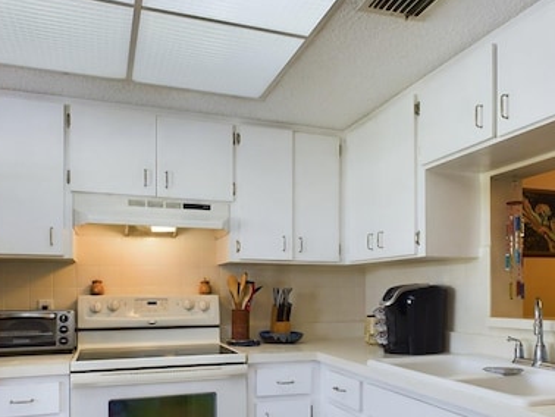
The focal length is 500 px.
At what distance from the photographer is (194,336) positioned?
288 cm

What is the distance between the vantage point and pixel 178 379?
89.9 inches

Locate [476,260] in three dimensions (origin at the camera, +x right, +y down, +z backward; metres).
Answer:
(0.96, 0.26, -2.39)

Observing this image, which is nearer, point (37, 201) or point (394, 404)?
point (394, 404)

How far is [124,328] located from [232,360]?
2.48ft

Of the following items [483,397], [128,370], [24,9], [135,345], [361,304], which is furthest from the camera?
[361,304]

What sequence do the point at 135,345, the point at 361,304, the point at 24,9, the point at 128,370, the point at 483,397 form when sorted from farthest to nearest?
1. the point at 361,304
2. the point at 135,345
3. the point at 128,370
4. the point at 24,9
5. the point at 483,397

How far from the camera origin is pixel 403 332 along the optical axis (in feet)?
7.95

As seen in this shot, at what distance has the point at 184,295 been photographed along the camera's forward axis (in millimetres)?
2954

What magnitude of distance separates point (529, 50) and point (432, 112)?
54cm

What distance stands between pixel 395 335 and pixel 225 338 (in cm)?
111

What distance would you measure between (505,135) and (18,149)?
87.9 inches

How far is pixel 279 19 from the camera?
6.12ft

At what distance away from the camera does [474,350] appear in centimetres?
232

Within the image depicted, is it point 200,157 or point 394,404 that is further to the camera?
point 200,157

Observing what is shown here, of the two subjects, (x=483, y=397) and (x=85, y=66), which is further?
(x=85, y=66)

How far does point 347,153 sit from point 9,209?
6.23 feet

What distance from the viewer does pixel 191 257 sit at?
121 inches

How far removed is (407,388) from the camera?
1.78 m

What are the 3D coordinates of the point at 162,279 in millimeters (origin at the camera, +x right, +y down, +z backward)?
(-691, 434, -2980)

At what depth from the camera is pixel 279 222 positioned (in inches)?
116

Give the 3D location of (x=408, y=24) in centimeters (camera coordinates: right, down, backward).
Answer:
(49, -68, -192)

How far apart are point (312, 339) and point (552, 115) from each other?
6.68 ft
